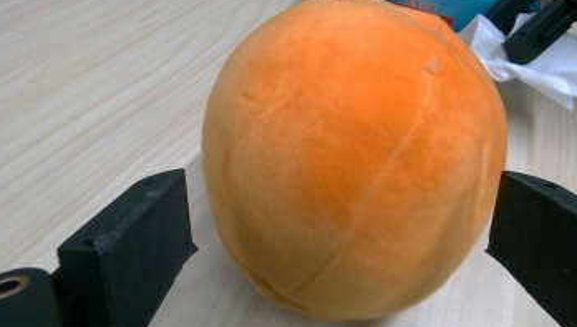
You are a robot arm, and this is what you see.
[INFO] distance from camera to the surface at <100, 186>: 19.6 centimeters.
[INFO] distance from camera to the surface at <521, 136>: 24.8 centimeters.
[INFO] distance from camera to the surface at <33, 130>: 21.8 centimeters.
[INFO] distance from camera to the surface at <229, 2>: 34.2 centimeters.
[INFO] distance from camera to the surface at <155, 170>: 20.5 centimeters.
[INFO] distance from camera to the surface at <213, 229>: 18.3 centimeters.
